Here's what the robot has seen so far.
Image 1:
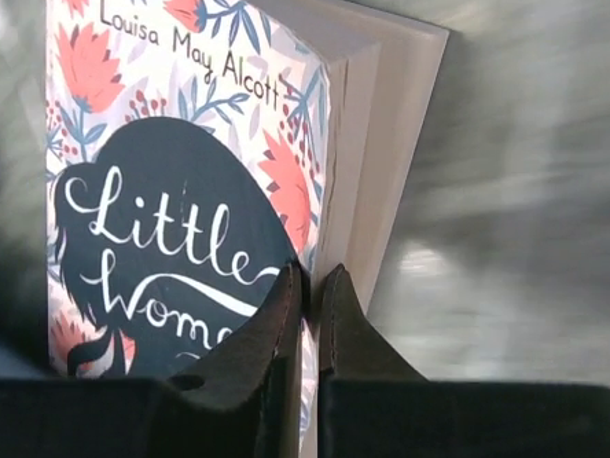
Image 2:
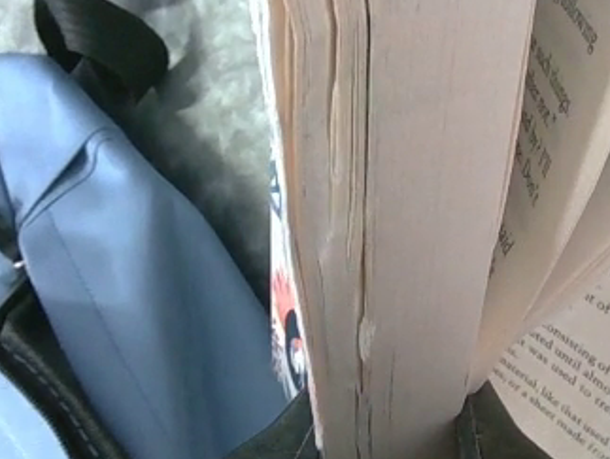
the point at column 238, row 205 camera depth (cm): 31
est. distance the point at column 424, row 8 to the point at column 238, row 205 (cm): 24
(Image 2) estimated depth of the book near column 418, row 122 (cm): 8
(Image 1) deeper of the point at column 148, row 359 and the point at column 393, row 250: point at column 148, row 359
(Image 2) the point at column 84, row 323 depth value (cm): 26
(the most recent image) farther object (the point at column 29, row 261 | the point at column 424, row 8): point at column 29, row 261
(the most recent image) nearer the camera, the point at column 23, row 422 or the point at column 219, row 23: point at column 23, row 422
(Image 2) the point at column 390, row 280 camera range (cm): 9
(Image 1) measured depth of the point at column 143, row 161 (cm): 18
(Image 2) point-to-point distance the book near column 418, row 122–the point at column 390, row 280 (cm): 2
